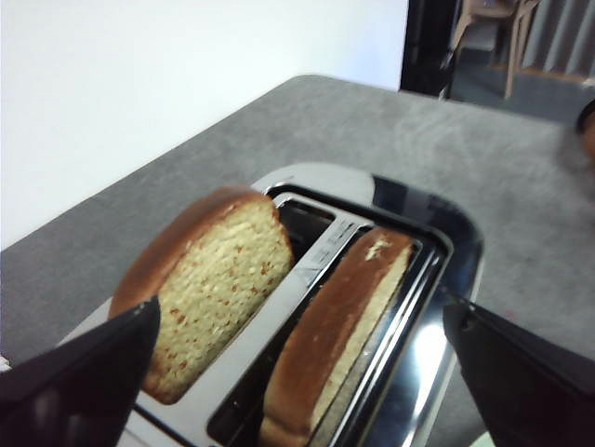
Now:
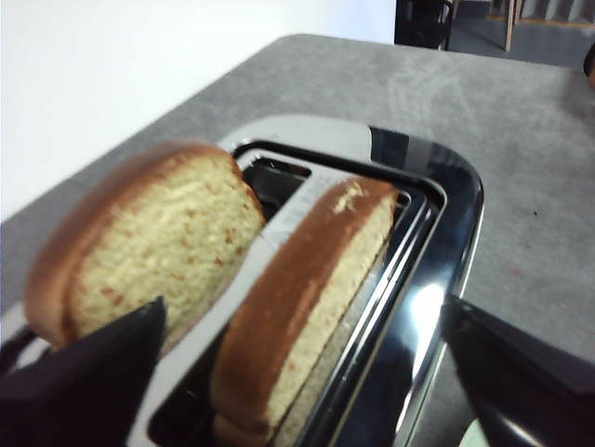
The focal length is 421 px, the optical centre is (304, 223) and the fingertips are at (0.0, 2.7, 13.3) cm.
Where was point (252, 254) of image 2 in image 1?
[284, 285]
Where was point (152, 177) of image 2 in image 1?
[216, 219]
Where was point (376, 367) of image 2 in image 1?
[393, 390]
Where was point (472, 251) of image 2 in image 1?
[473, 295]
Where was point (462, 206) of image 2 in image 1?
[465, 255]
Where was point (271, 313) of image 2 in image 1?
[318, 338]
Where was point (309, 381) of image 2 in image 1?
[336, 398]
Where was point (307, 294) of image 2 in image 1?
[346, 325]
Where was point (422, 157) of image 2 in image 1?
[431, 210]
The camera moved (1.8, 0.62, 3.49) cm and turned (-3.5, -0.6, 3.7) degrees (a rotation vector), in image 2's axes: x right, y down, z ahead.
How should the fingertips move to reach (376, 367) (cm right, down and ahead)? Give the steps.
In image 1: (393, 390)
Lens distortion: small
Without the rotation = (393, 390) rotated by (3.5, 0.6, -3.7) degrees = (405, 355)
Shift in x = 405 - 376 = 29 px
Pixels from centre = 405 - 304 = 101 px
Depth = (focal length * move right - pixels from centre * move ahead) / shift = (421 * 1.8 - 101 * 3.49) / 29 = (757.8 - 352.49) / 29 = 405.31 / 29 = 14.0 cm
Right of the camera = (x - centre x) * depth / focal length = (376 - 304) * 14.0 / 421 = 2.4 cm
Down from the camera = (y - centre y) * depth / focal length = (367 - 223) * 14.0 / 421 = 4.8 cm
Offset = (right, down, depth) - fingertips = (2.4, 4.8, 14.0) - (0.0, 2.7, 13.3) = (2.4, 2.1, 0.7) cm
Between the fingers? no
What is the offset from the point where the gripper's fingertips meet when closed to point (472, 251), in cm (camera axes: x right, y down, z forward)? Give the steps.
In image 1: (473, 295)
Lens distortion: small
Without the rotation = (473, 295) rotated by (3.5, 0.6, -3.7) degrees = (480, 258)
Shift in x = 480 - 472 = 8 px, too small to triangulate
Estimated depth ~ 18.8 cm
Right of the camera = (x - centre x) * depth / focal length = (472 - 304) * 18.8 / 421 = 7.5 cm
Down from the camera = (y - centre y) * depth / focal length = (251 - 223) * 18.8 / 421 = 1.3 cm
Offset = (right, down, depth) - fingertips = (7.5, 1.3, 18.8) - (0.0, 2.7, 13.3) = (7.5, -1.4, 5.5) cm
Between the fingers? no
